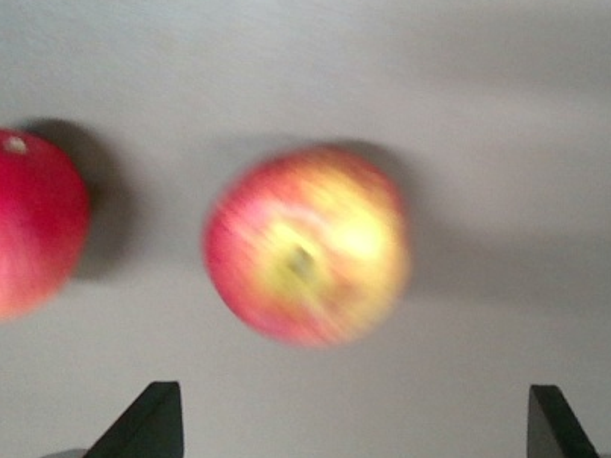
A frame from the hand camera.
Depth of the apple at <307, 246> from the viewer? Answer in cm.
Around 20.1 centimetres

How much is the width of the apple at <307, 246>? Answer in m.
Around 0.073 metres

